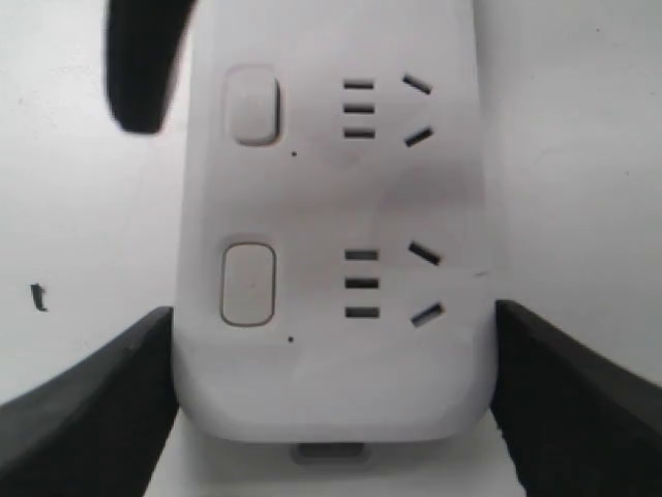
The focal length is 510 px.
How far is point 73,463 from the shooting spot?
0.07 metres

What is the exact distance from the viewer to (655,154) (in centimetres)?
15.6

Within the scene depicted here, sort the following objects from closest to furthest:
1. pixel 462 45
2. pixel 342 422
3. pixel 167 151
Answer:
pixel 342 422 < pixel 462 45 < pixel 167 151

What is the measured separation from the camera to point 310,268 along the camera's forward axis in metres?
0.10

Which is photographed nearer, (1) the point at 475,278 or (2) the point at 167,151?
(1) the point at 475,278

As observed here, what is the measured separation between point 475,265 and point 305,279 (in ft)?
0.12

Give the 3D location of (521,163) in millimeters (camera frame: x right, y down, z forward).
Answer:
(57, -19, 152)

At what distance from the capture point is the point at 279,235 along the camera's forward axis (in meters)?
0.10

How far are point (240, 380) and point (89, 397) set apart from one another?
27mm

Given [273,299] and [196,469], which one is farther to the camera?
[196,469]

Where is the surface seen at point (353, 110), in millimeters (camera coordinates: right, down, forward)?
(5, -26, 114)

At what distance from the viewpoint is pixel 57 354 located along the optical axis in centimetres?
12.9

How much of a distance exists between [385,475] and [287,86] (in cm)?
9.7

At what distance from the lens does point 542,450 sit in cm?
9.7

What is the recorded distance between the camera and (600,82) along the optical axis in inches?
6.32

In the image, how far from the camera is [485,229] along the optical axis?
108mm

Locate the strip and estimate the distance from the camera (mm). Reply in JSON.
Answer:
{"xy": [331, 207], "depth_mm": 106}

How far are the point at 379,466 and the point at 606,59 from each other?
0.458 ft
